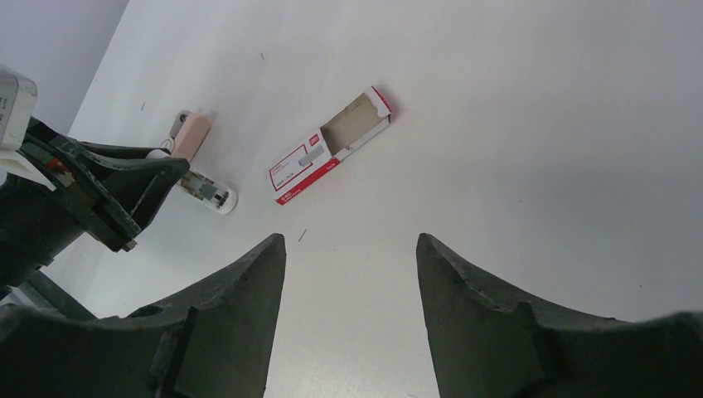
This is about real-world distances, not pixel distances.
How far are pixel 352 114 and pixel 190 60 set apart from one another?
31.8cm

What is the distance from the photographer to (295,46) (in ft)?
1.27

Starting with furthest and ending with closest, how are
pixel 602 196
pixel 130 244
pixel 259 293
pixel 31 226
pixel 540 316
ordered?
1. pixel 130 244
2. pixel 31 226
3. pixel 602 196
4. pixel 259 293
5. pixel 540 316

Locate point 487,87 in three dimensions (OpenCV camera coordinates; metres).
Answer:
(0.098, -0.082, 0.261)

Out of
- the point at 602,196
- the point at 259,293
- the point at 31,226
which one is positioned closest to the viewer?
the point at 259,293

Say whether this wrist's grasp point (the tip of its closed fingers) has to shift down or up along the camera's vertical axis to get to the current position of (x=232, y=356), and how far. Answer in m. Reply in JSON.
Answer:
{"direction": "down", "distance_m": 0.020}

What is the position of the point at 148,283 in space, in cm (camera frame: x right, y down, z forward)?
(-23.0, 9.4, 39.5)

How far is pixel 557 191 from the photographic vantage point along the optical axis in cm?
21.8

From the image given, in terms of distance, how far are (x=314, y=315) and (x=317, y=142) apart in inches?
5.65

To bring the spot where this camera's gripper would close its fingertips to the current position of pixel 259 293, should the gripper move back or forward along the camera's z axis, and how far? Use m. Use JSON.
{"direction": "back", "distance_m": 0.044}

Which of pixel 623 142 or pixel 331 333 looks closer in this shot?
pixel 623 142

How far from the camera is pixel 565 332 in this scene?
1.83 inches

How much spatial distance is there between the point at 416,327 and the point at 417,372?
0.03 meters

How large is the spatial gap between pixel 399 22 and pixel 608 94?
18.3cm

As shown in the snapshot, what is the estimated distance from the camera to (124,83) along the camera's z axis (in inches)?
22.71

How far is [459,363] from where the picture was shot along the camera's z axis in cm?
9.1

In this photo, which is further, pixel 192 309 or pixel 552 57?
pixel 552 57

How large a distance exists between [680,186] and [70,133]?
0.82 metres

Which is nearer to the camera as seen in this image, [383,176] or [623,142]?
[623,142]

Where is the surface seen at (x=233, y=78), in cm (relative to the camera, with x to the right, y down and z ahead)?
(-14.6, -14.6, 42.7)

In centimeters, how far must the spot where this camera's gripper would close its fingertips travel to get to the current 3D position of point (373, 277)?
12.1

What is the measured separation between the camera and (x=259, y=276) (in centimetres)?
10.4

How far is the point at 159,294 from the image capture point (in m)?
0.38

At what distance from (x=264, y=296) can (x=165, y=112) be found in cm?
46.4

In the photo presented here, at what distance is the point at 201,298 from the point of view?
8.2cm

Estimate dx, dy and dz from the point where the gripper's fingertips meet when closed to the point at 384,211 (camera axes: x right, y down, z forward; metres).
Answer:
(0.024, -0.008, 0.124)

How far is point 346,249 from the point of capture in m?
0.28
